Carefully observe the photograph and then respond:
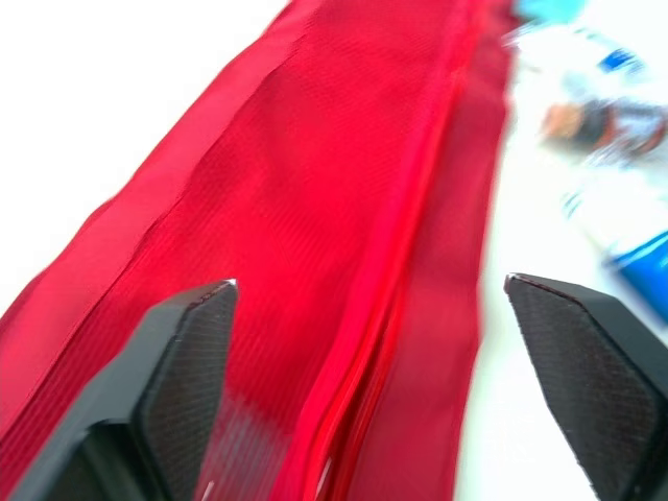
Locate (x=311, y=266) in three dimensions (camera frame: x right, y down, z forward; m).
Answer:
(-0.009, 0.007, 0.166)

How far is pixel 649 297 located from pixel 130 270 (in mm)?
207

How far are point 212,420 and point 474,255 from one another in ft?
0.487

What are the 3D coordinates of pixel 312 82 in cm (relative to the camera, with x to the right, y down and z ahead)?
(-1.2, -9.3, 22.7)

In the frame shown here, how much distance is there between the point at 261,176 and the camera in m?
0.182

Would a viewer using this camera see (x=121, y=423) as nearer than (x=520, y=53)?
Yes

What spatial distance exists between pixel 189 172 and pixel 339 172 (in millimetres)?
71

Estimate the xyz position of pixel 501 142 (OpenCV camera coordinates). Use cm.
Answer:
(9.7, -6.3, 24.0)

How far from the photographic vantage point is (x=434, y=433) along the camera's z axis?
0.469 ft

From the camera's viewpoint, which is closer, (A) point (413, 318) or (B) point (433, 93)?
(A) point (413, 318)

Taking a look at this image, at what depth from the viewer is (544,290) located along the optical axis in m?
0.087

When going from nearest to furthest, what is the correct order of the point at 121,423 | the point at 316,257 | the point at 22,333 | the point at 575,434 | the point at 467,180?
1. the point at 121,423
2. the point at 575,434
3. the point at 22,333
4. the point at 316,257
5. the point at 467,180

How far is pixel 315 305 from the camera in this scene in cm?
15.6

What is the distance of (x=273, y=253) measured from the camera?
164mm

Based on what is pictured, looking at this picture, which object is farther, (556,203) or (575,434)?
(556,203)

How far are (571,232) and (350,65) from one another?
155mm

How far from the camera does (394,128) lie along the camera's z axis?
0.227m

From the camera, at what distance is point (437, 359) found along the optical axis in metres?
0.157

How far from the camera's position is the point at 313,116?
217 mm

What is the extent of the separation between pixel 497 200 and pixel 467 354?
0.093 metres

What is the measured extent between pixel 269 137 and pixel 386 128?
6.8cm

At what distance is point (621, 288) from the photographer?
0.193 m

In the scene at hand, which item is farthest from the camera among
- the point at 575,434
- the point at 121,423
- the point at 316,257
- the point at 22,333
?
the point at 316,257
